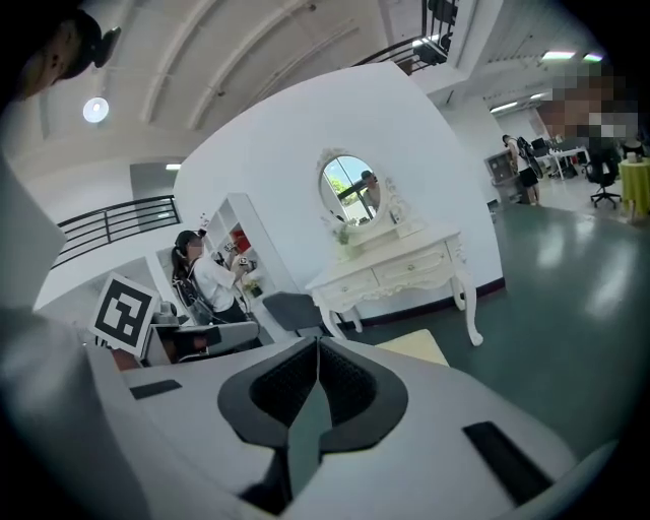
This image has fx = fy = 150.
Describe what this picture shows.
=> A gripper's view of a large indoor space with a curved white wall, ornate white furniture, a green floor and a few people working in the background.
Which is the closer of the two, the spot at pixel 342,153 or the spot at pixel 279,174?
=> spot at pixel 342,153
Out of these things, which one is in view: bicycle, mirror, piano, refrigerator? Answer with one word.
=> Mirror
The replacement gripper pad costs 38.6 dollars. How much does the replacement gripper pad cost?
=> 38.6 dollars
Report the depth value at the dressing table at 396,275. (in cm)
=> 77.3
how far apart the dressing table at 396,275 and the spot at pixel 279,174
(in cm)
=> 125.3
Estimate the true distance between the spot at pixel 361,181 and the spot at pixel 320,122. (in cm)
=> 60.3
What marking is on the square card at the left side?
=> It has a blocky black and white pattern, like a printed fiducial marker.
